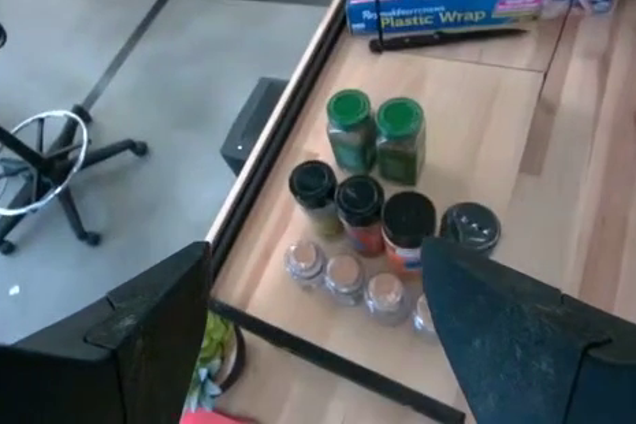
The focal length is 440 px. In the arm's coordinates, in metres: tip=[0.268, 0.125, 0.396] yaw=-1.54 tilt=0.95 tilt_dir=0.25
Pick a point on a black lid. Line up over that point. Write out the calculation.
Black lid: pixel (408, 212)
Where the gripper would land: (401, 408)
Gap right in the picture ≈ 0.032 m
Gap up in the picture ≈ 0.133 m
Picture right, in the arm's axes = (cos(yaw), sin(yaw)) = (cos(-1.54), sin(-1.54)) = (0.031, -1.000)
Picture up, in the arm's axes = (-sin(yaw), cos(yaw)) = (1.000, 0.031)
Move = gap right · picture right + gap up · picture up = 0.032 · (0.031, -1.000) + 0.133 · (1.000, 0.031) = (0.134, -0.028) m
New position = tip + move = (0.268, 0.125) + (0.134, -0.028) = (0.402, 0.097) m
Distance to move = √(0.134² + (-0.028)²) = 0.137 m
Lined up before the move (within 0.02 m)? 0.137 ≥ 0.02, so no
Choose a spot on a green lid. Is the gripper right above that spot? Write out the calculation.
Green lid: pixel (349, 101)
Where the gripper would land: (401, 408)
Gap right in the picture ≈ -0.004 m
Gap up in the picture ≈ 0.263 m
Picture right, in the arm's axes = (cos(yaw), sin(yaw)) = (cos(-1.54), sin(-1.54)) = (0.031, -1.000)
Picture up, in the arm's axes = (-sin(yaw), cos(yaw)) = (1.000, 0.031)
Move = gap right · picture right + gap up · picture up = -0.004 · (0.031, -1.000) + 0.263 · (1.000, 0.031) = (0.263, 0.012) m
New position = tip + move = (0.268, 0.125) + (0.263, 0.012) = (0.531, 0.137) m
Distance to move = √(0.263² + 0.012²) = 0.263 m
Lined up (within 0.02 m)? 0.263 ≥ 0.02, so no
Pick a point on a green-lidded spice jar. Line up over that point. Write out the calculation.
Green-lidded spice jar: pixel (398, 115)
Where the gripper would land: (401, 408)
Gap right in the picture ≈ 0.040 m
Gap up in the picture ≈ 0.236 m
Picture right, in the arm's axes = (cos(yaw), sin(yaw)) = (cos(-1.54), sin(-1.54)) = (0.031, -1.000)
Picture up, in the arm's axes = (-sin(yaw), cos(yaw)) = (1.000, 0.031)
Move = gap right · picture right + gap up · picture up = 0.040 · (0.031, -1.000) + 0.236 · (1.000, 0.031) = (0.237, -0.033) m
New position = tip + move = (0.268, 0.125) + (0.237, -0.033) = (0.505, 0.092) m
Distance to move = √(0.237² + (-0.033)²) = 0.239 m
Lined up before the move (within 0.02 m)? 0.239 ≥ 0.02, so no
